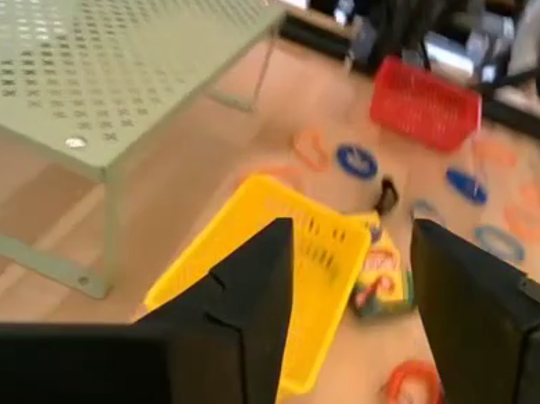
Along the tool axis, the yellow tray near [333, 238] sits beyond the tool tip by 247mm.
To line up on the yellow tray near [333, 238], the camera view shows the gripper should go down.
